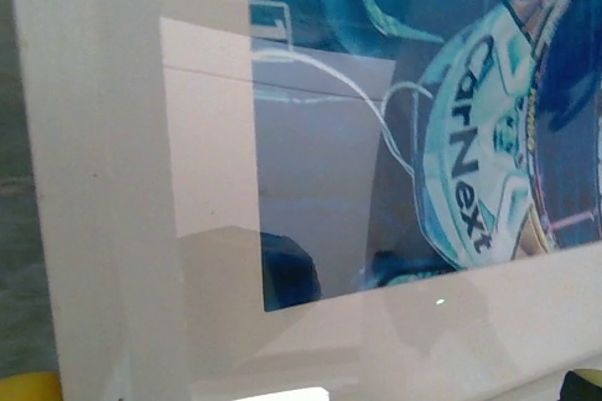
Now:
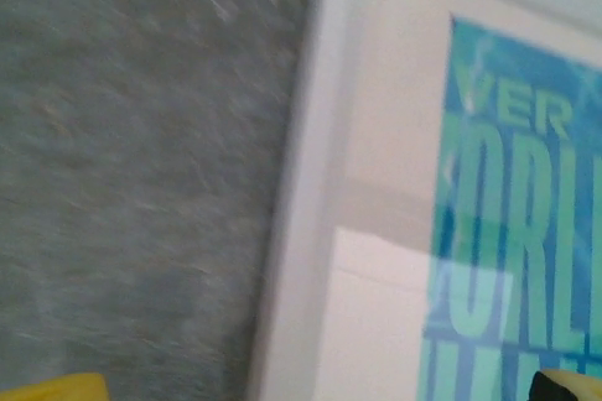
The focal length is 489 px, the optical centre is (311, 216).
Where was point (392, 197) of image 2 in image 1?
out of view
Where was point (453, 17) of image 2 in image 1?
out of view
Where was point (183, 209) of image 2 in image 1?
out of view
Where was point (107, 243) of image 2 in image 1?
out of view
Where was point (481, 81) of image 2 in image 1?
out of view
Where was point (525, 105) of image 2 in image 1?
out of view
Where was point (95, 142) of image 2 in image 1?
out of view
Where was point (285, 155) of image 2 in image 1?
out of view
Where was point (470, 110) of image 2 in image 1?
out of view
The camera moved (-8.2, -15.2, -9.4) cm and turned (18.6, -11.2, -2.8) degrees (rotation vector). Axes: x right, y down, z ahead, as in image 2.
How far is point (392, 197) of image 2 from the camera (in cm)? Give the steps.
Same point in image 1: out of view, so can't triangulate
Depth ≈ 22.6 cm
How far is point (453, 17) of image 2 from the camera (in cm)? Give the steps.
Same point in image 1: out of view, so can't triangulate
Depth ≈ 25.4 cm
